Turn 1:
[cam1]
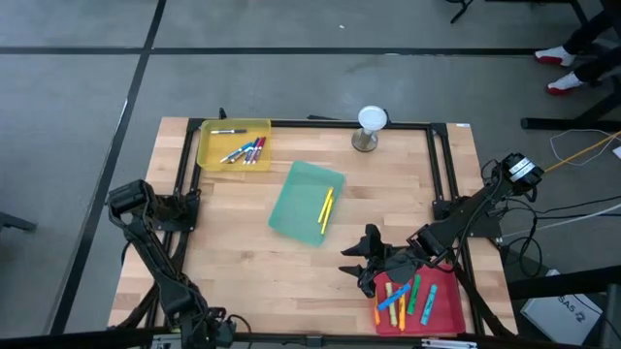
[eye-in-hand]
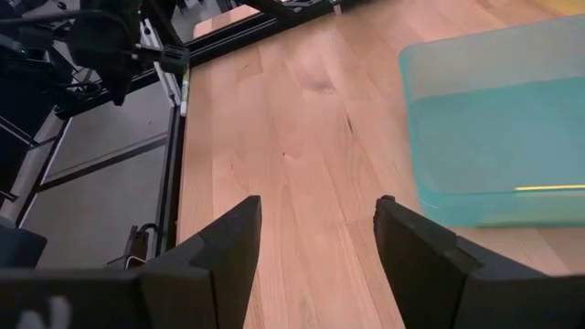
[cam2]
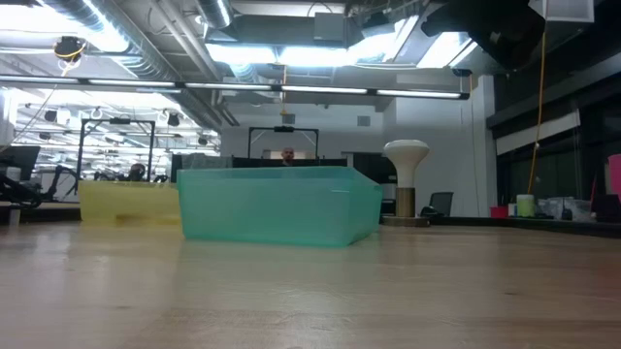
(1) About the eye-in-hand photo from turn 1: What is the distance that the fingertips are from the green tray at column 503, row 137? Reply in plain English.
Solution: Straight-line range from the fingertips to the green tray at column 503, row 137: 27.3 cm.
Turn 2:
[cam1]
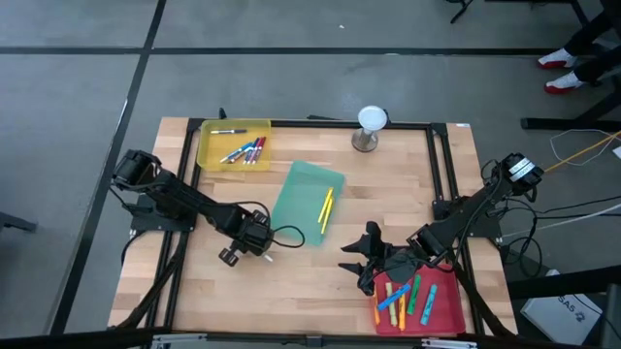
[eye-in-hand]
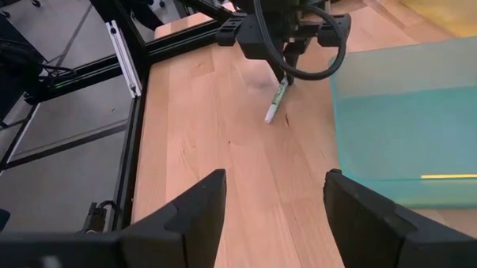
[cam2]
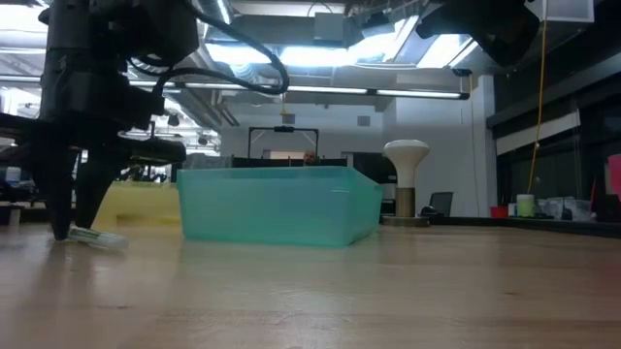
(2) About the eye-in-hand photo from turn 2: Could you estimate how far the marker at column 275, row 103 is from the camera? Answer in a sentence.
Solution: The distance between the lens and the marker at column 275, row 103 is 38.1 cm.
